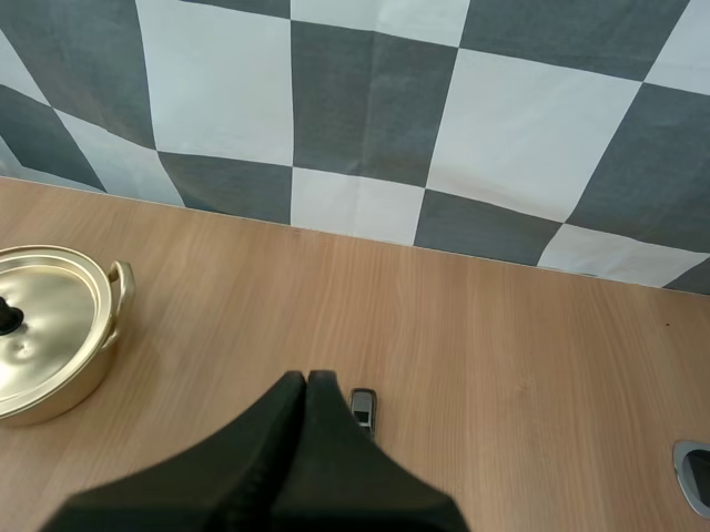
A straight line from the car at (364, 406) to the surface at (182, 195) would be 35 cm long.
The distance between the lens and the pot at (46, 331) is 36 cm.
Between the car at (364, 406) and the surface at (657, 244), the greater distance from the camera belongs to the surface at (657, 244).
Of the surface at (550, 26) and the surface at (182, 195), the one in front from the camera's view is the surface at (550, 26).
